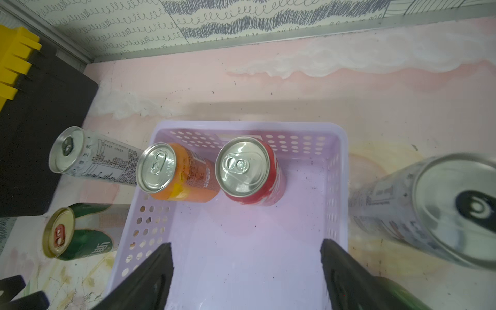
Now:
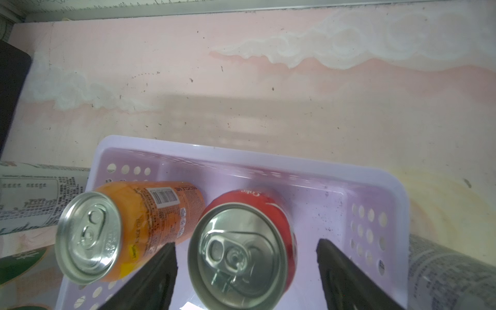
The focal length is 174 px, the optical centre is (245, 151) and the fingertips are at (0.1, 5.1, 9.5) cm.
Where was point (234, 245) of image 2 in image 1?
[240, 159]
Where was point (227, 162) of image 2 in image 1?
[237, 130]
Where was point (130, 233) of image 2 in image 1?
[180, 165]
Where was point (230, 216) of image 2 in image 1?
[238, 145]
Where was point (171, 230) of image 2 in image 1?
[201, 177]
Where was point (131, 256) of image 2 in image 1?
[180, 180]
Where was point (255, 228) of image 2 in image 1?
[253, 149]
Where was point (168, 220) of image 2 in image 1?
[199, 169]
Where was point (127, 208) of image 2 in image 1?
[179, 152]
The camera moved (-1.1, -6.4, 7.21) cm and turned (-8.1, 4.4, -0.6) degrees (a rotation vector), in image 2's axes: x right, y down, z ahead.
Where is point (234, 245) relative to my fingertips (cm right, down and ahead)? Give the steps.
Same point in image 1: (240, 159)
Lens distortion: small
Corrected for the turn = (240, 159) rotated by (8.1, -4.4, 0.6) degrees = (227, 134)
Disparity in y = 134 - 245 = -111 px
Pixels from centre = 134 - 151 = -17 px
Depth = (focal length * move down - pixels from centre * move ahead) / disparity = (174 * (-6.4) - (-17) * 7.21) / (-111) = (-1113.6 - (-122.57)) / (-111) = -991.03 / (-111) = 8.9 cm
Right of the camera: about -0.6 cm
Down from the camera: about 4.5 cm
From the fingertips = (right, down, depth) - fingertips = (-0.6, 4.5, 8.9) - (0.1, 5.1, 9.5) = (-0.7, -0.6, -0.6) cm
Between the fingers? yes
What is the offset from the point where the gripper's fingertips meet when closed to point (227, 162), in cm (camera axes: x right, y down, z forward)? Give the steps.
Same point in image 1: (237, 130)
Lens distortion: small
Corrected for the turn = (237, 130) rotated by (8.1, -4.4, 0.6) degrees = (223, 104)
Disparity in y = 104 - 162 = -58 px
Pixels from centre = 104 - 151 = -47 px
Depth = (focal length * move down - pixels from centre * move ahead) / disparity = (174 * (-6.4) - (-47) * 7.21) / (-58) = (-1113.6 - (-338.87)) / (-58) = -774.73 / (-58) = 13.4 cm
Right of the camera = (x - centre x) * depth / focal length = (227 - 245) * 13.4 / 174 = -1.4 cm
Down from the camera = (y - centre y) * depth / focal length = (162 - 151) * 13.4 / 174 = 0.8 cm
From the fingertips = (right, down, depth) - fingertips = (-1.4, 0.8, 13.4) - (0.1, 5.1, 9.5) = (-1.5, -4.3, 3.9) cm
Between the fingers? no
